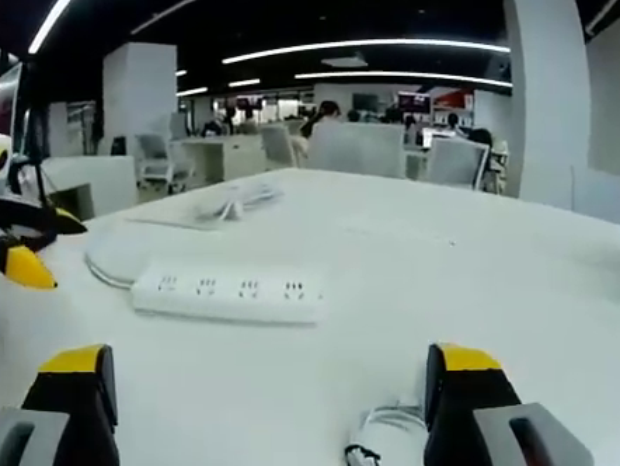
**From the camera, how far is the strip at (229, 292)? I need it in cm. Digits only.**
29.6

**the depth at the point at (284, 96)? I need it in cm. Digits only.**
489.0

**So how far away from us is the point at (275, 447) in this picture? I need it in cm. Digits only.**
16.1

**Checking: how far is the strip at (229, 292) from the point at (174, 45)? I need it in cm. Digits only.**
555.6

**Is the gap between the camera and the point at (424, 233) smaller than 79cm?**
yes

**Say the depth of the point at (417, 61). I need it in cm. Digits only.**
441.7

